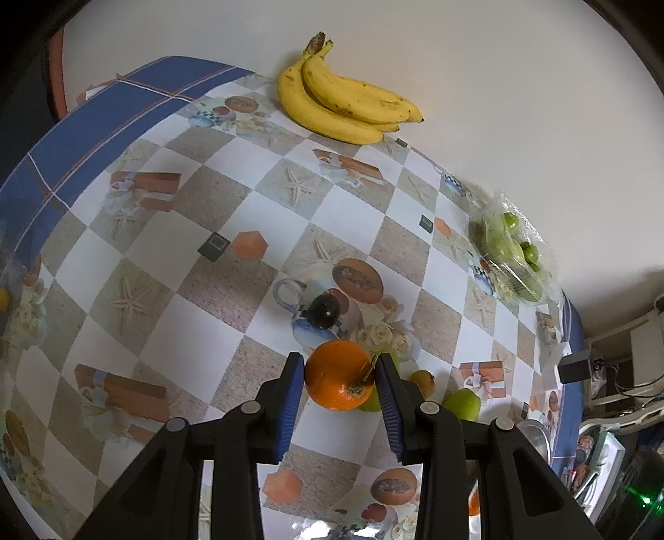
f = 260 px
What's the distance to the spot at [528, 133] from the camera position, in centimetres? Return JSON.
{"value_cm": 25.6}
Estimate, in the real 3D scene, the distance from the orange tangerine @ [338, 376] to the spot at [528, 133]. In centimetres, please. Return JSON.
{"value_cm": 43.9}
Which of these is closer to the viewer: the spot at [204, 181] or the orange tangerine @ [338, 376]? Return JSON.
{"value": "orange tangerine @ [338, 376]"}
Tell me how much more distant the spot at [201, 114] is than the spot at [175, 288]. In centimetres, please. Return JSON.
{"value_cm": 6.4}
Would the spot at [364, 370] be farther from the viewpoint than the spot at [418, 303]? Return JSON.
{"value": false}
Compute the depth of the spot at [332, 381] in camera coordinates. In centimetres, please. Return JSON.
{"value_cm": 10.8}
